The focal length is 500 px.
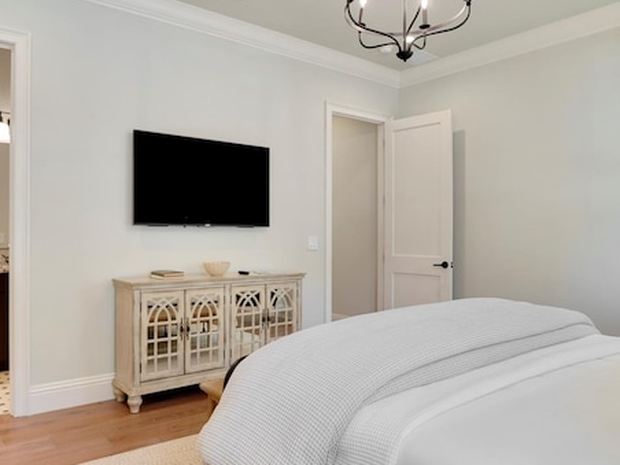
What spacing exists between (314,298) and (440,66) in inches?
98.4

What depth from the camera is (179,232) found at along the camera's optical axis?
366 cm

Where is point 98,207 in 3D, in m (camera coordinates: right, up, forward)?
(-1.41, 0.16, 3.27)

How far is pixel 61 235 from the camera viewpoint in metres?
3.12

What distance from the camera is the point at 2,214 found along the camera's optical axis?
4349 mm

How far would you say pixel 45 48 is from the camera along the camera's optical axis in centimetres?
309

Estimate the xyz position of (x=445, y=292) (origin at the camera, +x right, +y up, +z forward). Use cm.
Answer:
(120, -54, 443)

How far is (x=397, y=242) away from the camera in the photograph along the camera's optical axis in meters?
4.89

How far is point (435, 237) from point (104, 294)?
2845 mm

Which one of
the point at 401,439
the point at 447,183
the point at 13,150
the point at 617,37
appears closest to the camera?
the point at 401,439

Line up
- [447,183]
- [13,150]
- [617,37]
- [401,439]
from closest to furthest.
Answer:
[401,439], [13,150], [617,37], [447,183]

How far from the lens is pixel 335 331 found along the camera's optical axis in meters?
1.75

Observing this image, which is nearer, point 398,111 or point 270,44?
point 270,44

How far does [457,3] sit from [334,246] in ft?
9.88

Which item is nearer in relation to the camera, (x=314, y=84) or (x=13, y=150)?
(x=13, y=150)

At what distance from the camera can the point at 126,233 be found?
3.41 meters

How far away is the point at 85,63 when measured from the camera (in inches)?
127

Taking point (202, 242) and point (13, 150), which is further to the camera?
point (202, 242)

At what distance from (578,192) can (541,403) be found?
9.73 feet

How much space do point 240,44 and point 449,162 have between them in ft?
6.72

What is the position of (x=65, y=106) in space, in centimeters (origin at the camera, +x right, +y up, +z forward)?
(-157, 80, 314)

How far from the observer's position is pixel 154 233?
3.54m

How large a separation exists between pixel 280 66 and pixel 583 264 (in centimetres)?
289
